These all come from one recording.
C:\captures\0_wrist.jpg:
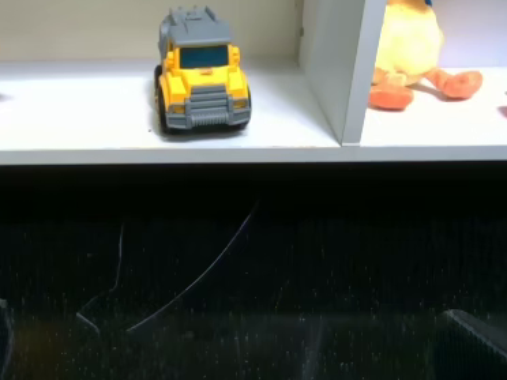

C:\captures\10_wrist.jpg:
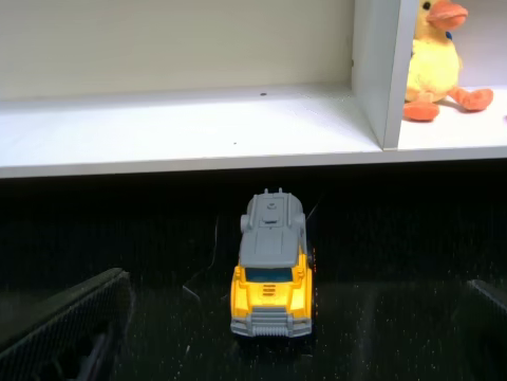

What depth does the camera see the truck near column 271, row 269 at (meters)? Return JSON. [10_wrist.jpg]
{"answer_m": 0.226}

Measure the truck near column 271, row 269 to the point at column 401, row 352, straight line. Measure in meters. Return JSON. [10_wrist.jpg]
{"answer_m": 0.109}

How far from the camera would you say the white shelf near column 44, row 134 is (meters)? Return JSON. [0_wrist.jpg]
{"answer_m": 0.302}

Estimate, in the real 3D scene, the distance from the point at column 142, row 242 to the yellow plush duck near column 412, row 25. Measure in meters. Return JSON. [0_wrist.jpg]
{"answer_m": 0.266}

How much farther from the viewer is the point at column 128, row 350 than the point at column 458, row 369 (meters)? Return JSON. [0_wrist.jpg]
{"answer_m": 0.170}

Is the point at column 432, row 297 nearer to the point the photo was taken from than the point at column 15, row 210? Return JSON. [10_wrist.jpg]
{"answer": true}

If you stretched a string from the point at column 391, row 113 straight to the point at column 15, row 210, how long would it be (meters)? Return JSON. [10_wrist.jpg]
{"answer_m": 0.442}

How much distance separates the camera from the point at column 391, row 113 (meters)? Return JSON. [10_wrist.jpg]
{"answer_m": 0.270}

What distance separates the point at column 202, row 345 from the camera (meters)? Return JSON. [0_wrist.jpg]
{"answer_m": 0.270}

